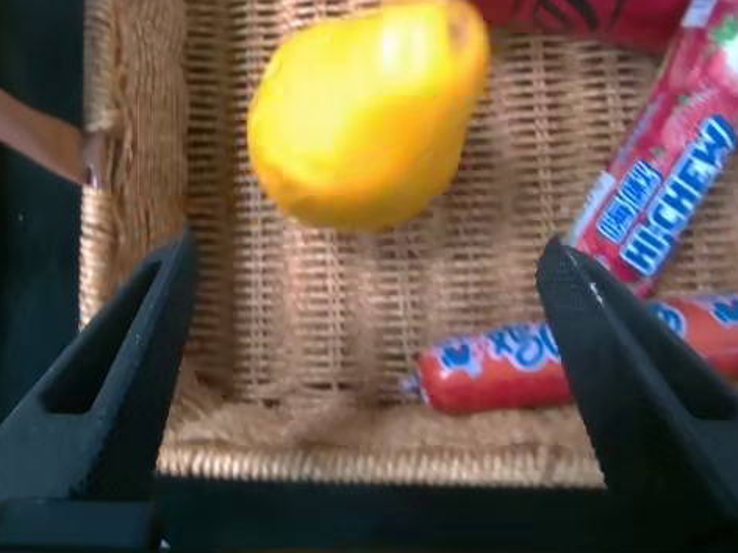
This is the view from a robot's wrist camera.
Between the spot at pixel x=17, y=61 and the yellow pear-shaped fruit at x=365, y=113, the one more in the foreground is the yellow pear-shaped fruit at x=365, y=113.
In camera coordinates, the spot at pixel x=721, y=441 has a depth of 8 cm.
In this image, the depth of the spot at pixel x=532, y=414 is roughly 17 cm.
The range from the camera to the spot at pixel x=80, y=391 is 9 cm.
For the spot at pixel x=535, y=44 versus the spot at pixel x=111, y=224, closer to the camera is the spot at pixel x=111, y=224.
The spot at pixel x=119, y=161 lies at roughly 16 cm from the camera.
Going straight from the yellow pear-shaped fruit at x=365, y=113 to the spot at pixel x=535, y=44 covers 11 cm.
